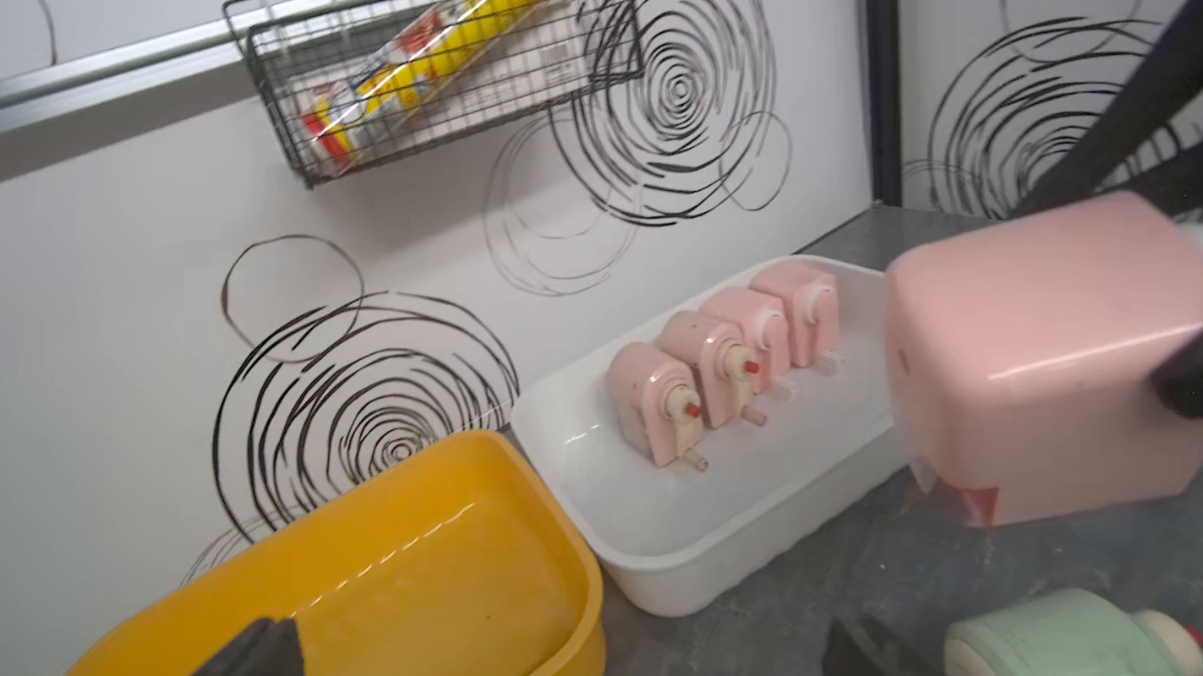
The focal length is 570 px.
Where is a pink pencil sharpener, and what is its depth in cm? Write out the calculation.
Position in the image: (1040, 311)
Endpoints: (1056, 209), (1108, 503)
Span in the image = √((1108 - 1056)² + (503 - 209)²) = 299 px
Physical span ≈ 7.7 cm
Distance = focal length · physical span / span in the image = 570 · 7.7 / 299 = 14.7 cm
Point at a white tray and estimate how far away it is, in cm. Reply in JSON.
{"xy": [657, 530], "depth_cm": 43.8}
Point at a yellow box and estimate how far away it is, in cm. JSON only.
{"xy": [437, 579], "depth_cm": 46.1}
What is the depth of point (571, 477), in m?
0.51
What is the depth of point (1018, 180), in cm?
70.1
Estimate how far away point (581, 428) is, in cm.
55.4
